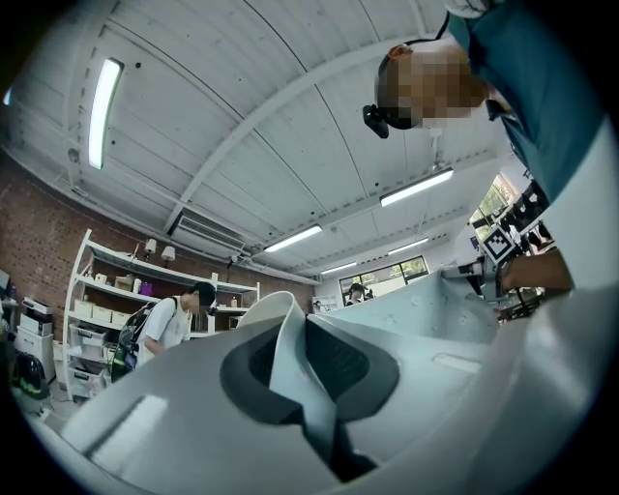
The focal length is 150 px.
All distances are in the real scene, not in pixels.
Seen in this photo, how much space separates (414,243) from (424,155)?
278.2cm

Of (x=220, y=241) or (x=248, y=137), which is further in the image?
(x=220, y=241)

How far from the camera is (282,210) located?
2416 mm

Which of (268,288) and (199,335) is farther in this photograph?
(268,288)

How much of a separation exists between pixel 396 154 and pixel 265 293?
4.257 metres

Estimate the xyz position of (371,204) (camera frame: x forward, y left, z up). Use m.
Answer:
(2.243, -1.081, 0.673)

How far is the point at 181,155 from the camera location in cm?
123.8

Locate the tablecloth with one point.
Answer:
[285,357]

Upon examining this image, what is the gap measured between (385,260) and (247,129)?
19.451 feet

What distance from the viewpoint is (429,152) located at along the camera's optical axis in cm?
152.8

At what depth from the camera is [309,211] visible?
2.526 m

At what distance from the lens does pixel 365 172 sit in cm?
187.7

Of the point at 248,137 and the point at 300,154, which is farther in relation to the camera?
the point at 300,154

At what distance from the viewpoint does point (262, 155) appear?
1.510 metres

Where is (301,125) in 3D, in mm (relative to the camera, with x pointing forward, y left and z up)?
(1265, 51, 1248)

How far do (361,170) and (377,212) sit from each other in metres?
1.192

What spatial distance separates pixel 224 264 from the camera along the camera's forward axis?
10.375 ft

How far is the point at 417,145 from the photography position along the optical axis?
1459 millimetres
